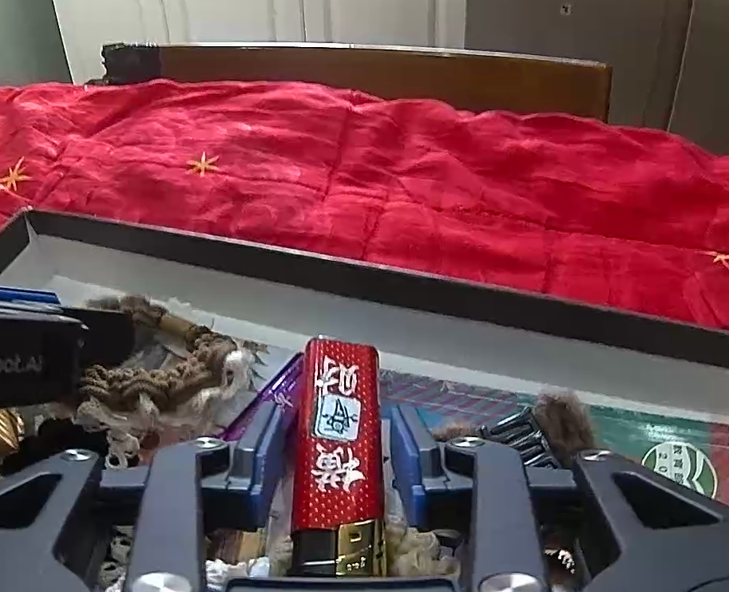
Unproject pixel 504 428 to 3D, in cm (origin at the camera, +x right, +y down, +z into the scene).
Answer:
(3.9, 3.7, 16.1)

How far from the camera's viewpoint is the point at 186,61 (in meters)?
0.498

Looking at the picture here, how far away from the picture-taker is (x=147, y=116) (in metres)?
0.378

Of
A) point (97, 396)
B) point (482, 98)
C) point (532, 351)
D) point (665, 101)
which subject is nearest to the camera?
point (97, 396)

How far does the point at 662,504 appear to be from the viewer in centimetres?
7.5

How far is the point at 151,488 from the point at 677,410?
0.589 ft

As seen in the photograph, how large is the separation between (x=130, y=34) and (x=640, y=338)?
186.8 centimetres

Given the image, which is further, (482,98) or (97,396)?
(482,98)

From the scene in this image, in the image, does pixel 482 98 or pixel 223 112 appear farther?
pixel 482 98

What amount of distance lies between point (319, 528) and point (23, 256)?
0.651 ft

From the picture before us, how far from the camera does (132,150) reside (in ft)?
1.115

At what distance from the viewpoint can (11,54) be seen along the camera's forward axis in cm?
168.6

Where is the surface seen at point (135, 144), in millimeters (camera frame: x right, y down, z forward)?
(-146, -96, 351)

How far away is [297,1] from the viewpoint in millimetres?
1460

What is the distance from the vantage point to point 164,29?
1.603 m

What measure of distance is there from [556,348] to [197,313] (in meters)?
0.136

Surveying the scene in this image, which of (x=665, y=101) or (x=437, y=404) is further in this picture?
(x=665, y=101)

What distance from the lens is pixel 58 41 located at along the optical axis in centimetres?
182.0

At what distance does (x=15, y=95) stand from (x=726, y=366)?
0.515 m

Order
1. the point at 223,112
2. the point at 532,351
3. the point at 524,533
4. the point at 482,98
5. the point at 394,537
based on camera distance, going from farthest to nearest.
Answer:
the point at 482,98, the point at 223,112, the point at 532,351, the point at 394,537, the point at 524,533

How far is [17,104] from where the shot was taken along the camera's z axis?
390mm

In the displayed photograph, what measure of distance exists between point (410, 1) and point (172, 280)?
4.580 feet

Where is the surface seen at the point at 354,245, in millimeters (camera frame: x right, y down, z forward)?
(-5, -23, 269)
